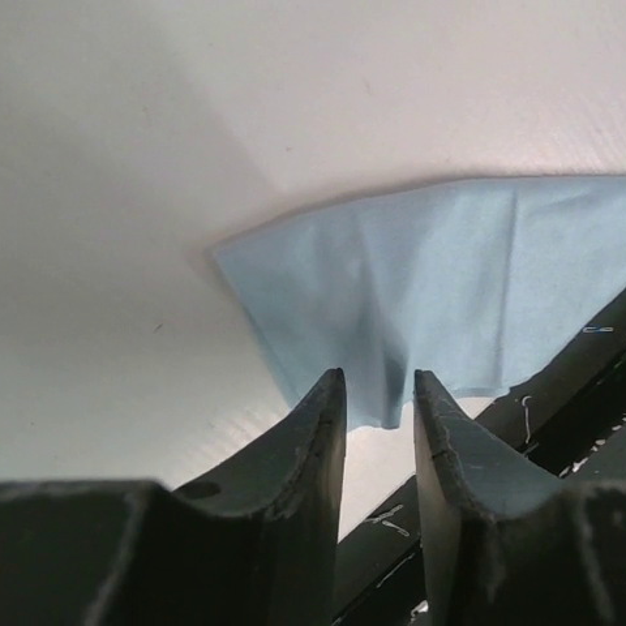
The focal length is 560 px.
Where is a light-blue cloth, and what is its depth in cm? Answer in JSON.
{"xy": [445, 279], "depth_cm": 16.6}
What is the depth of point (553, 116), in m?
0.169
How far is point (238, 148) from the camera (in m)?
0.150
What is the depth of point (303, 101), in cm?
15.1
